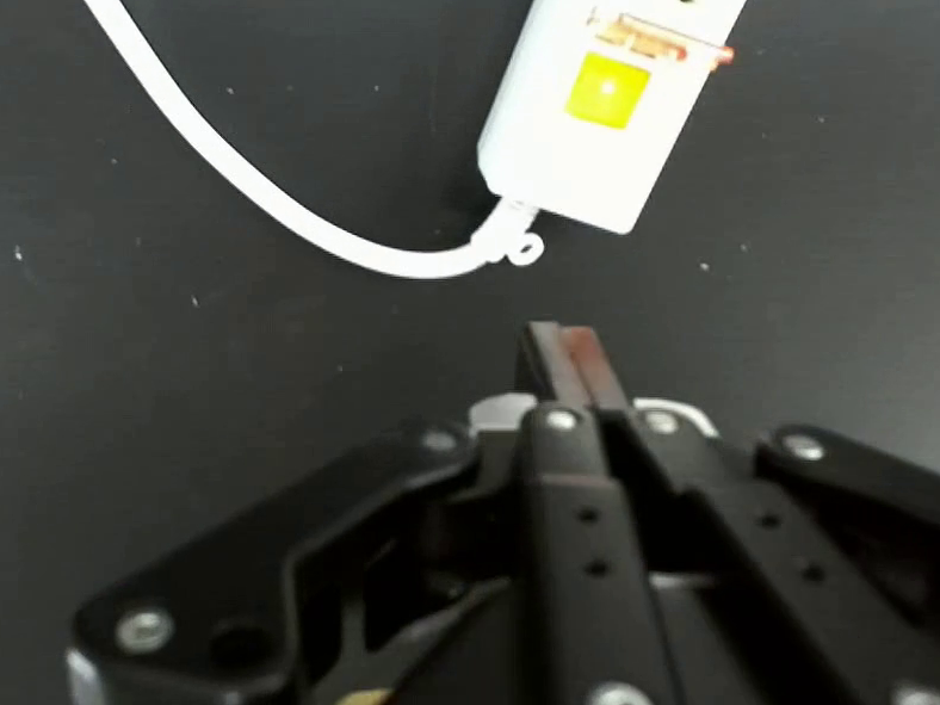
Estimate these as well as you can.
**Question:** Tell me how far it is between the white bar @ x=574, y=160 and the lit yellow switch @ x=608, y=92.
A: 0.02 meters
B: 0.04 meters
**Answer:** A: 0.02 meters

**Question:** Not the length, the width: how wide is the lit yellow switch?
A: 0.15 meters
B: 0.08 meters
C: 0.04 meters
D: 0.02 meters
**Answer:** D: 0.02 meters

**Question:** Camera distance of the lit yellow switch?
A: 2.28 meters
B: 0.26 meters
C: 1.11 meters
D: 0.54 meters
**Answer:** B: 0.26 meters

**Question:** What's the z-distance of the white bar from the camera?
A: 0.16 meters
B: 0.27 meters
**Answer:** B: 0.27 meters

